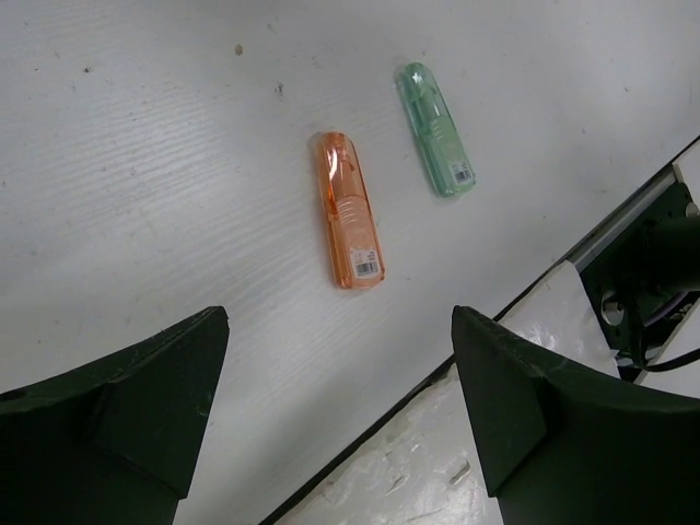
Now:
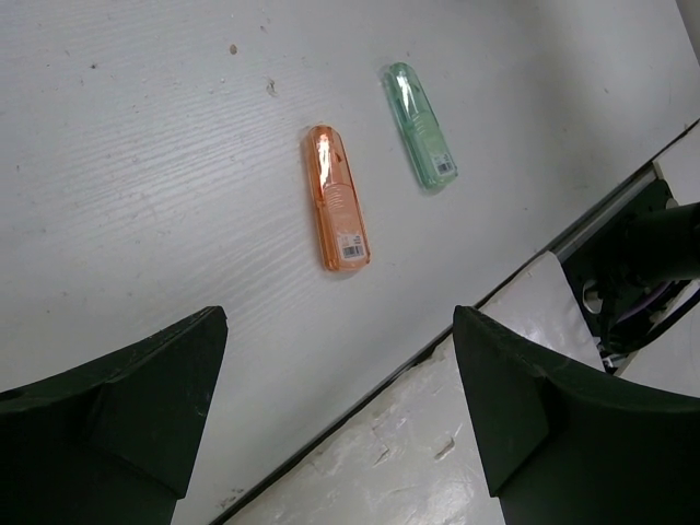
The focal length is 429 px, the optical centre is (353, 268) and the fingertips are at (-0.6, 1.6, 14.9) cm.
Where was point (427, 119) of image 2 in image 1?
[444, 124]
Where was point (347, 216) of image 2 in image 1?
[361, 231]
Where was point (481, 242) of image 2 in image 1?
[499, 253]
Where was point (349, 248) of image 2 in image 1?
[363, 265]
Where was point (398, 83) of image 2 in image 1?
[414, 85]
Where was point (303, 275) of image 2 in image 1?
[313, 293]
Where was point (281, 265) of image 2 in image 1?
[290, 283]
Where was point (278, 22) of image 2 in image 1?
[286, 20]
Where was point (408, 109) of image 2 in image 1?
[424, 114]
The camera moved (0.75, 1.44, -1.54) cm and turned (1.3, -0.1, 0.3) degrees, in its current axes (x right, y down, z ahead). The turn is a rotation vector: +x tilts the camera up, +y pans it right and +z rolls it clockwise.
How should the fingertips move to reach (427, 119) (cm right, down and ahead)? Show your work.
Same point in image 1: (444, 124)
Lens distortion: small
Without the rotation = (444, 124) rotated by (-1.3, 0.1, -0.3) degrees = (443, 134)
Parallax in x = 443 - 427 = 16 px
Pixels from centre = 443 - 353 = 90 px
Depth = (focal length * move right - pixels from centre * move ahead) / parallax = (429 * 0.75 - 90 * (-1.54)) / 16 = (321.75 - (-138.6)) / 16 = 460.35 / 16 = 28.8 cm
Right of the camera = (x - centre x) * depth / focal length = (427 - 353) * 28.8 / 429 = 5.0 cm
Down from the camera = (y - centre y) * depth / focal length = (119 - 268) * 28.8 / 429 = -10.0 cm
From the fingertips = (right, down, depth) - fingertips = (5.0, -10.0, 28.8) - (-0.6, 1.6, 14.9) = (5.6, -11.6, 13.9) cm
Is that point where the fingertips would close? no
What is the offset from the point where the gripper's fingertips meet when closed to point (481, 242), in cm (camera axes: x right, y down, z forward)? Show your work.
Same point in image 1: (499, 253)
Lens distortion: small
Without the rotation = (499, 253) rotated by (-1.3, 0.1, -0.3) degrees = (500, 262)
Parallax in y = 262 - 242 = 20 px
Pixels from centre = 262 - 268 = -6 px
Depth = (focal length * move down - pixels from centre * move ahead) / parallax = (429 * 1.44 - (-6) * (-1.54)) / 20 = (617.76 - 9.24) / 20 = 608.52 / 20 = 30.4 cm
Right of the camera = (x - centre x) * depth / focal length = (481 - 353) * 30.4 / 429 = 9.1 cm
Down from the camera = (y - centre y) * depth / focal length = (242 - 268) * 30.4 / 429 = -1.8 cm
From the fingertips = (right, down, depth) - fingertips = (9.1, -1.8, 30.4) - (-0.6, 1.6, 14.9) = (9.7, -3.4, 15.5) cm
Is that point where the fingertips would close? no
